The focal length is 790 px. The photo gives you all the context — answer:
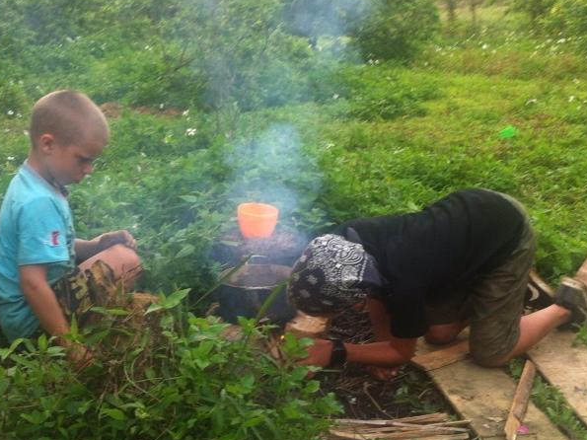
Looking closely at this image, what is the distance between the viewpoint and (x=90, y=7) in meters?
11.9

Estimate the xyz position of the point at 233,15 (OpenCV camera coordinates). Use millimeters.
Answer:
(-564, -1919, 7352)

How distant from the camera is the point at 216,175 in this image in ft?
14.8

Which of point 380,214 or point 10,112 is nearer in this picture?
point 380,214

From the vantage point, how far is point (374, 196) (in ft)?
15.5

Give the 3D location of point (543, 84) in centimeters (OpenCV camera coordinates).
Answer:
(265, -145, 851)

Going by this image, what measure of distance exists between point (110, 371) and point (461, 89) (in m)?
6.56

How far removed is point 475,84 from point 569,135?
219 centimetres

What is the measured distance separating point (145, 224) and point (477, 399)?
187cm

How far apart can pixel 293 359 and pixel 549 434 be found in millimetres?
1176

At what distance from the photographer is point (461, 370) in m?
3.74

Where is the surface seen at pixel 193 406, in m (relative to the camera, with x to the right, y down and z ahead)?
(-0.32, 0.59, 2.53)

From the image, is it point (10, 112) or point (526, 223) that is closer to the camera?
point (526, 223)

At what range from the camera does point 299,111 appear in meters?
7.47

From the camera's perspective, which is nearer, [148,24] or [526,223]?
[526,223]

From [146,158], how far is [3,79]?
380cm

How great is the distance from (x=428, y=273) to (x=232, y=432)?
133 centimetres

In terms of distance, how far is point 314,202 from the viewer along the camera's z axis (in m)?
4.45

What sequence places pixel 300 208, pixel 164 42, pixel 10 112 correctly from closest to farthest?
pixel 300 208 < pixel 10 112 < pixel 164 42

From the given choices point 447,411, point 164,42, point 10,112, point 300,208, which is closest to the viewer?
point 447,411

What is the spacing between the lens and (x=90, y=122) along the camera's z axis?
3.23 metres

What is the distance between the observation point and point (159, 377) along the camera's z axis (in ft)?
8.54

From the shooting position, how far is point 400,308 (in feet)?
11.3
